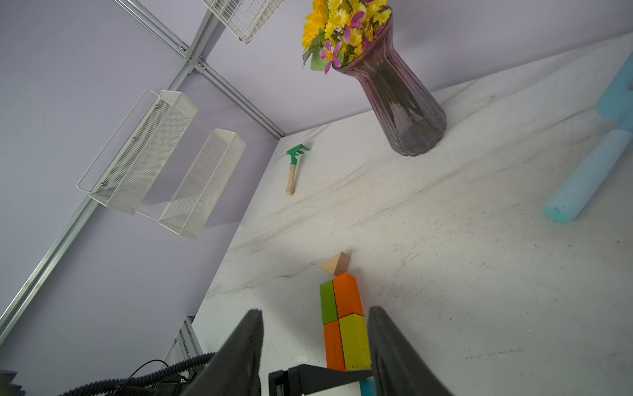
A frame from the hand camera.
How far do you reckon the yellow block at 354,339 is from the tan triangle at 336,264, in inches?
4.4 in
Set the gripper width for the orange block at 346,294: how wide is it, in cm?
3.9 cm
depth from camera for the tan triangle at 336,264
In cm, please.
39.4 cm
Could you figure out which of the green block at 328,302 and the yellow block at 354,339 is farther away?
the green block
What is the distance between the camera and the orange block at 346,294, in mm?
354 mm
